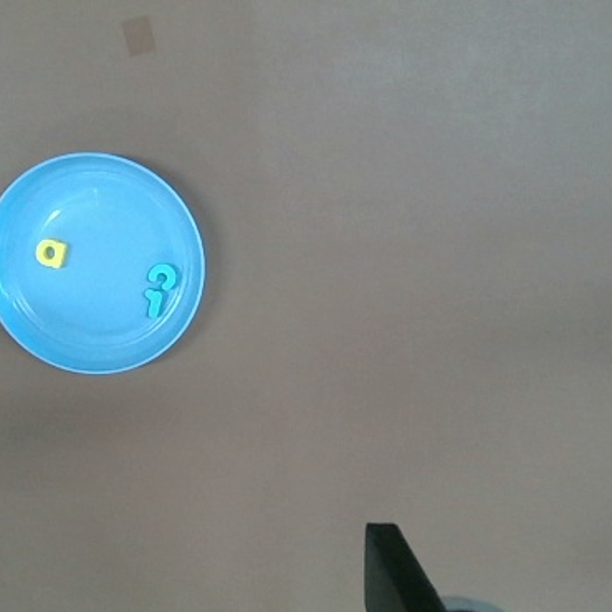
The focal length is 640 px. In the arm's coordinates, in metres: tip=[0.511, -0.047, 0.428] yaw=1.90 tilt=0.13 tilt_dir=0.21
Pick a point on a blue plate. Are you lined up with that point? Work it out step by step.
Blue plate: at (91, 253)
Going straight down, the gripper lands at: (215, 265)
Offset right in the image ≈ -0.112 m
Offset up in the image ≈ 0.014 m
Image right, in the arm's axes = (cos(yaw), sin(yaw)) = (cos(1.90), sin(1.90)) = (-0.323, 0.946)
Image up, in the arm's axes = (-sin(yaw), cos(yaw)) = (-0.946, -0.323)
Move = offset right * image right + offset up * image up = -0.112 * (-0.323, 0.946) + 0.014 * (-0.946, -0.323) = (0.023, -0.110) m
Target = tip + move = (0.511, -0.047) + (0.023, -0.110) = (0.534, -0.157) m
Distance to move = sqrt(0.023^2 + (-0.110)^2) = 0.112 m
Lined up (within 0.02 m)? 0.112 >= 0.02, so no
